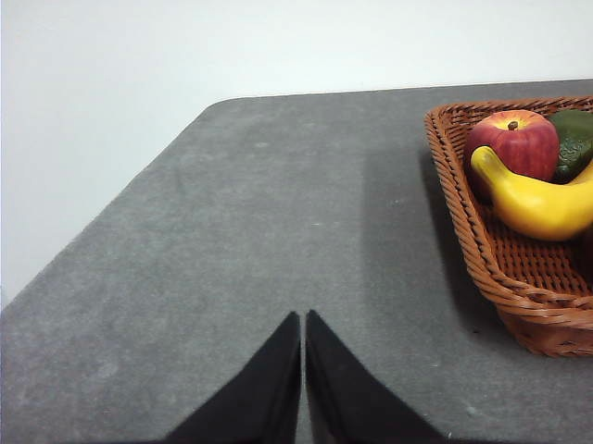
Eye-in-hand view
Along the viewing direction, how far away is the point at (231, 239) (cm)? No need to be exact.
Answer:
around 37 cm
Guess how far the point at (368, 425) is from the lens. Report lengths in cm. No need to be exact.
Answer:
around 7 cm
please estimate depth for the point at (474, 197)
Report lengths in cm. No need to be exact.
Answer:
around 35 cm
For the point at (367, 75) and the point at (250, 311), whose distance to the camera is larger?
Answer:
the point at (367, 75)
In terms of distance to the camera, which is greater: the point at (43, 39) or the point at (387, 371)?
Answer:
the point at (43, 39)
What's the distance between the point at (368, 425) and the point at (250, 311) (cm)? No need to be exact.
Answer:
around 23 cm
